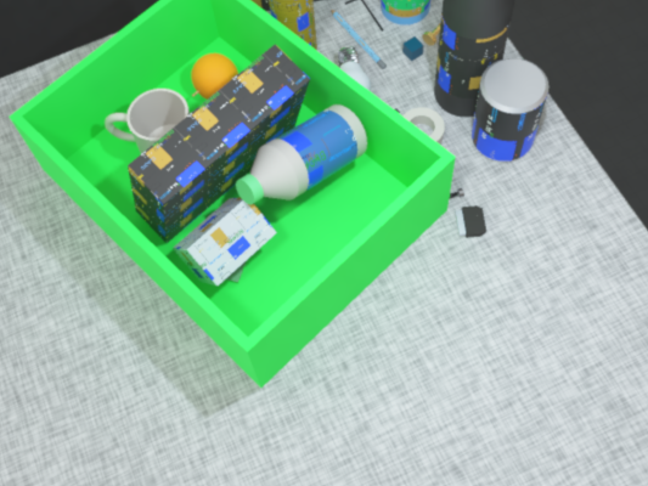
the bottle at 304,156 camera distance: 958 millimeters
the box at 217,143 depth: 913 millimeters
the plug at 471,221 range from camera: 1030 millimeters
